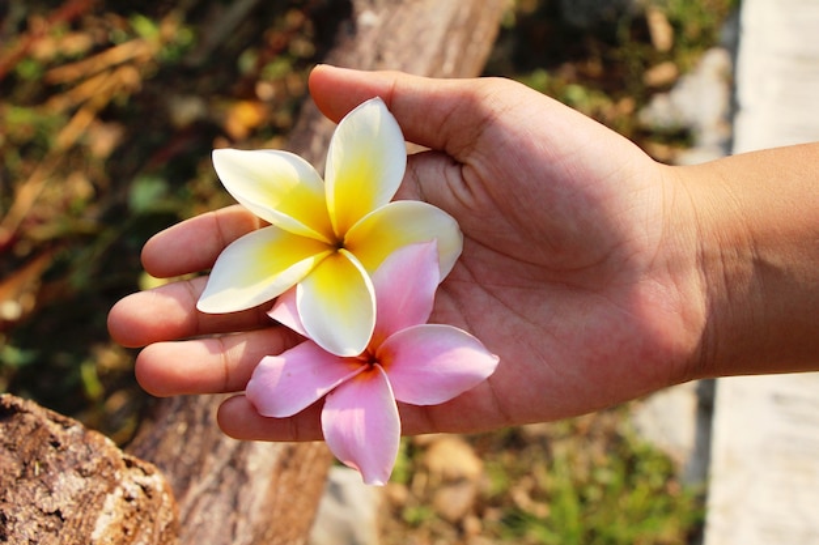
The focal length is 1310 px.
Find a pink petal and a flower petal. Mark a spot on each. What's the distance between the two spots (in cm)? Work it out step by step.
Pink petal: at (435, 363), depth ≈ 35.6 cm
Flower petal: at (364, 164), depth ≈ 37.8 cm
Gap across the image ≈ 6.0 cm
Depth gap = 37.8 - 35.6 = 2.2 cm
Straight-line distance = sqrt(gap across the image^2 + depth gap^2) = sqrt(6.0^2 + 2.2^2) = 6.4 cm
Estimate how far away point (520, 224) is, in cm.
37.9
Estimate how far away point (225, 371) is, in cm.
37.2
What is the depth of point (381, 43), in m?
0.481
